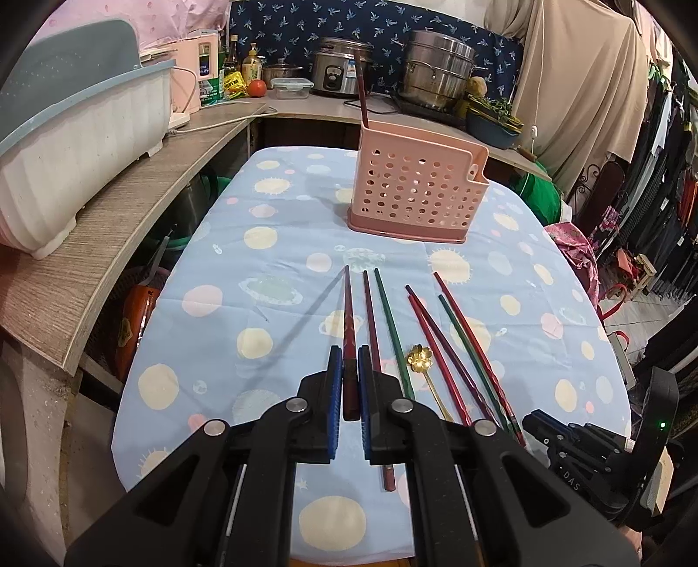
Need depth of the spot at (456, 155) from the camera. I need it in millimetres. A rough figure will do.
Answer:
281
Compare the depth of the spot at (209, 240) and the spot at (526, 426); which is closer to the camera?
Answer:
spot at (526, 426)
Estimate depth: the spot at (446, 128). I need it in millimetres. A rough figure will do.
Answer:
829
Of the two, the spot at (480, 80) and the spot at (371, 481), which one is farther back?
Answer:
spot at (480, 80)
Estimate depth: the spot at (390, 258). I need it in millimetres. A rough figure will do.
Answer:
338
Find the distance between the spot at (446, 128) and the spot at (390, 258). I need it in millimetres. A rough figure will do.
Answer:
791
